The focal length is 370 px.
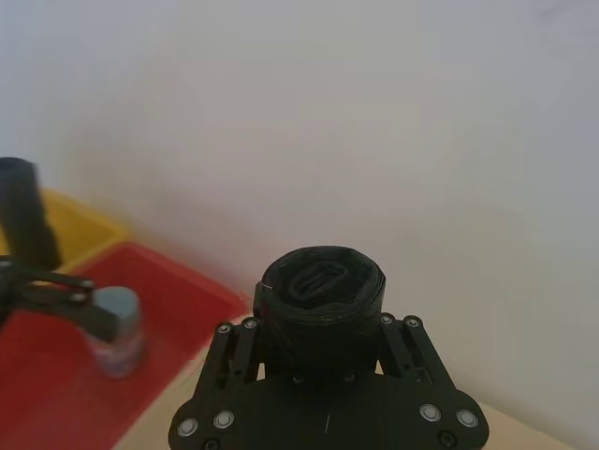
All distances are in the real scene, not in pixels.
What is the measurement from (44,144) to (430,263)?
0.520m

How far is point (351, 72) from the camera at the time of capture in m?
0.250

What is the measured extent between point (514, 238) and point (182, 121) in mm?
296

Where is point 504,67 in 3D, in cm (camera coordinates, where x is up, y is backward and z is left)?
(9.0, -20.7, -11.5)

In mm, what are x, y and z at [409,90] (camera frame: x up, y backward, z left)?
(87, -236, -70)

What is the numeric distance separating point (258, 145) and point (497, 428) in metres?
0.297

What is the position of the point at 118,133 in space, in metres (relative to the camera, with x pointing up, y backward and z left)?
(0.102, -0.407, 0.204)

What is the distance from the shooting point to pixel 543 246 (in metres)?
0.237

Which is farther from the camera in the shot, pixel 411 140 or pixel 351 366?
pixel 411 140

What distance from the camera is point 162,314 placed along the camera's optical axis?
1.355 ft

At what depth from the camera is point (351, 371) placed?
4.44 inches

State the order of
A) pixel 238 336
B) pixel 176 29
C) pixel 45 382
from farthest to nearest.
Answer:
pixel 45 382, pixel 176 29, pixel 238 336

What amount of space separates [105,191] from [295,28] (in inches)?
13.66

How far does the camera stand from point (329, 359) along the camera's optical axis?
0.378 feet

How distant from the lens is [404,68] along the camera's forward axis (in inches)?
9.16

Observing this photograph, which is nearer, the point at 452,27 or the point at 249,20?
the point at 452,27

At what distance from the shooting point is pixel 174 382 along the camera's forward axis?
28.4cm

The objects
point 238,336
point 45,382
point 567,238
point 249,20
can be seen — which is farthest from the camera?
point 45,382

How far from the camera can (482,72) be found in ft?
0.698

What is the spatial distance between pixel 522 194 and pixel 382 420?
19.2 cm

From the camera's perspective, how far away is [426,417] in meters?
0.096

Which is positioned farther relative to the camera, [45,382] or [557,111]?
[45,382]

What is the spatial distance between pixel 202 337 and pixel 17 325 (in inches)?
6.64
